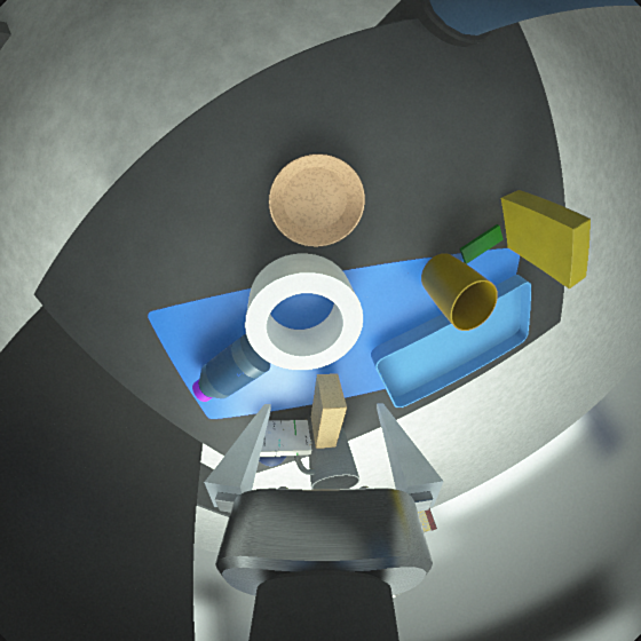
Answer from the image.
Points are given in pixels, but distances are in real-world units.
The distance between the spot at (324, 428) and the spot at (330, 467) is 8.1 centimetres.
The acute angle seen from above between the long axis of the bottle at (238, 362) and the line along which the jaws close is 35°.
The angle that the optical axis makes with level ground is 55°.
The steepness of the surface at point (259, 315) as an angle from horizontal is 0°.
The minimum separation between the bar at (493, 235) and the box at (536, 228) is 1.1 centimetres.
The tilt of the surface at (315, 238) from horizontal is 56°.
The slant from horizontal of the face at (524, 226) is 90°.
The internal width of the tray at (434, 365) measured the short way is 12.3 centimetres.
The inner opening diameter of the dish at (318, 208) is 8.3 centimetres.
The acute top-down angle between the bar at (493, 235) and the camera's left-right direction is 34°.
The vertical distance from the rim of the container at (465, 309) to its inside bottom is 7.3 centimetres.
